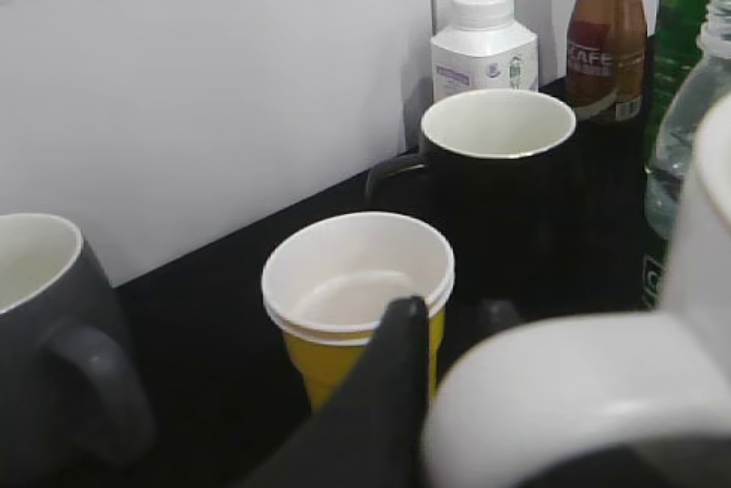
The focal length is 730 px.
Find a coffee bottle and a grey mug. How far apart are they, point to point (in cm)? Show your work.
Coffee bottle: pixel (609, 8), depth ≈ 47.3 cm
Grey mug: pixel (15, 333), depth ≈ 25.5 cm
Gap in the image plane ≈ 30.0 cm
Depth gap = 47.3 − 25.5 = 21.8 cm
Straight-line distance = √(gap in the image plane² + depth gap²) = √(30.0² + 21.8²) = 37.1 cm
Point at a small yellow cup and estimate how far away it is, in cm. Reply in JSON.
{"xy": [356, 301], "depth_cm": 27.5}
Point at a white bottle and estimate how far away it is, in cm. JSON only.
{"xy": [482, 45], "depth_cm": 41.4}
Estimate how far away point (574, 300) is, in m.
0.347
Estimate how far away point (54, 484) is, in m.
0.276
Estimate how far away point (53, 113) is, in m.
0.339
